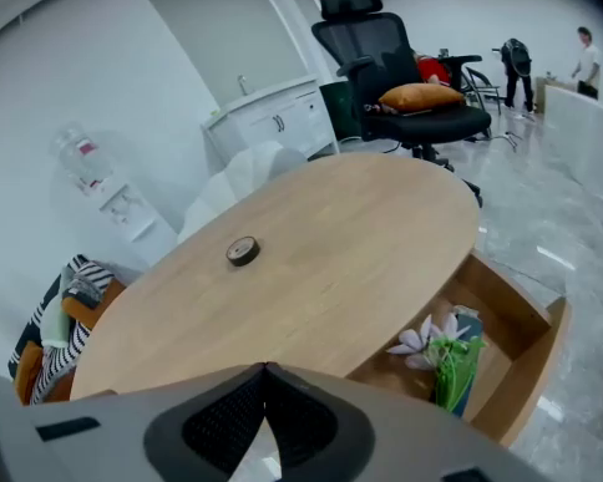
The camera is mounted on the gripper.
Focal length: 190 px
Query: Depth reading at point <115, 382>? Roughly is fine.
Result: Roughly 163 mm
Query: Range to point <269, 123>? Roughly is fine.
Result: Roughly 1298 mm
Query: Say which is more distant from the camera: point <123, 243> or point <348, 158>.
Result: Point <123, 243>
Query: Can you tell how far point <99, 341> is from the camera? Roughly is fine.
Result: Roughly 257 mm
